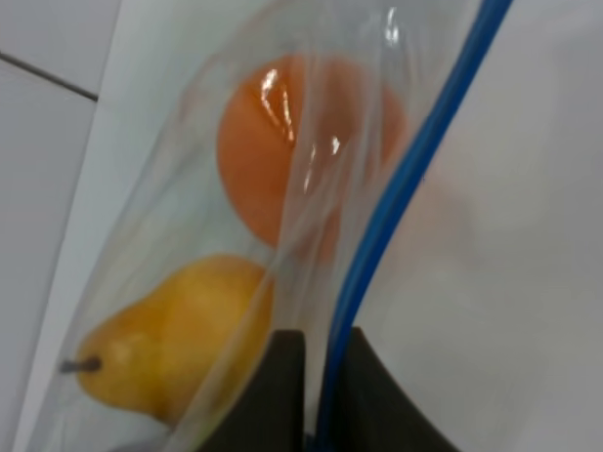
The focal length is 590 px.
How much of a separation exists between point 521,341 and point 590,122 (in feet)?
0.256

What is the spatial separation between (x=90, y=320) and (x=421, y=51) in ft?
0.815

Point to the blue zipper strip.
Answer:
(396,196)

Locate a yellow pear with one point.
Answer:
(172,343)

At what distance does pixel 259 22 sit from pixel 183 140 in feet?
0.262

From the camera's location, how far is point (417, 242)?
0.773ft

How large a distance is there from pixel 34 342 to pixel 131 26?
22.1cm

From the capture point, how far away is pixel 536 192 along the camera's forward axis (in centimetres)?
21.0

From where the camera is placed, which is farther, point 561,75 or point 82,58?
point 82,58

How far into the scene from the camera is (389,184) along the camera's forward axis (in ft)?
0.811

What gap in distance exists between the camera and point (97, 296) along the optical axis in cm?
36.6

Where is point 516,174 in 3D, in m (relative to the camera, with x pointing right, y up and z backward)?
(0.078, 0.019, -0.216)

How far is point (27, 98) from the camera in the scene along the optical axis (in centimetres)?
37.2

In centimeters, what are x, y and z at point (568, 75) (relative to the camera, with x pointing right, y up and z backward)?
(9.5, 5.4, -21.3)

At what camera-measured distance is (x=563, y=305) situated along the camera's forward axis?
19.4 cm

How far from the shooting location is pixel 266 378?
0.324 ft

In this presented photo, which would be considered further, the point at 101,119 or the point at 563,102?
the point at 101,119

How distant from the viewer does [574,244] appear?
19.7 centimetres

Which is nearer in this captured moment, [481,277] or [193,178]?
[481,277]
